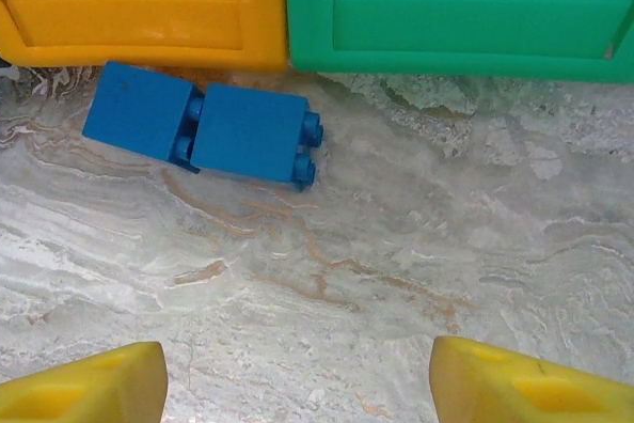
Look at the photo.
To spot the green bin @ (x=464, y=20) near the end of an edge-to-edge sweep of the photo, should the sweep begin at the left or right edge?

left

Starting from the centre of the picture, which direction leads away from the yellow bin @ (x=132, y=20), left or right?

right

